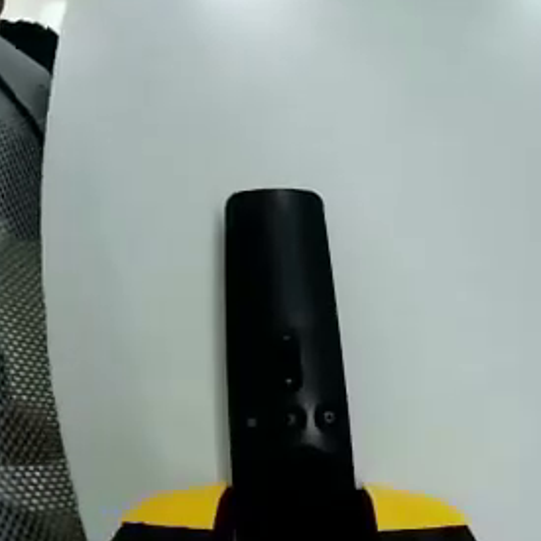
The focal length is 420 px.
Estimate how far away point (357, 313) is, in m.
0.151
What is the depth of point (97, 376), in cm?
14.2
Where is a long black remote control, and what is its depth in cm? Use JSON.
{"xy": [301, 516], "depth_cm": 10.9}
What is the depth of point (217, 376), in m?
0.143
